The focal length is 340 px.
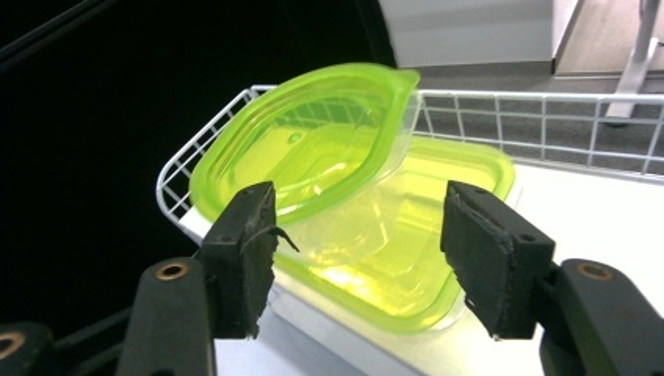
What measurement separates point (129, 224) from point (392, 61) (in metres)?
1.476

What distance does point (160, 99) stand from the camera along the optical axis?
3.581 ft

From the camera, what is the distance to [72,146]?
3.153 feet

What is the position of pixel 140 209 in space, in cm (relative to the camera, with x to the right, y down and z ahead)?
(-63.8, 7.2, 113.0)

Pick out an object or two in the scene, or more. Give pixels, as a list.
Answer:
- clear green container (415, 195)

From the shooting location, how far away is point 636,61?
1.285m

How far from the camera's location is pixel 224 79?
122.5cm

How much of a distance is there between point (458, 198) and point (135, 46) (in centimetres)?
117.5

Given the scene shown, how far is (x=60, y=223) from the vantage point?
0.987m

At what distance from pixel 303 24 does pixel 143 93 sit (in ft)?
2.167

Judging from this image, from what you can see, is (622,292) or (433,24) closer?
(622,292)

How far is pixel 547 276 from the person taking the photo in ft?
0.232

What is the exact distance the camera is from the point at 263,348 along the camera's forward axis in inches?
17.23

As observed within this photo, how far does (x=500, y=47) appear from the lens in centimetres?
156.8

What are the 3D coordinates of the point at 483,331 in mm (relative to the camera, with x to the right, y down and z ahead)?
(75, 71, 168)

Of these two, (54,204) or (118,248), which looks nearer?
(54,204)

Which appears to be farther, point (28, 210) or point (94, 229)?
point (94, 229)

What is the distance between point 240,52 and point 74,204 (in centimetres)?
73.2
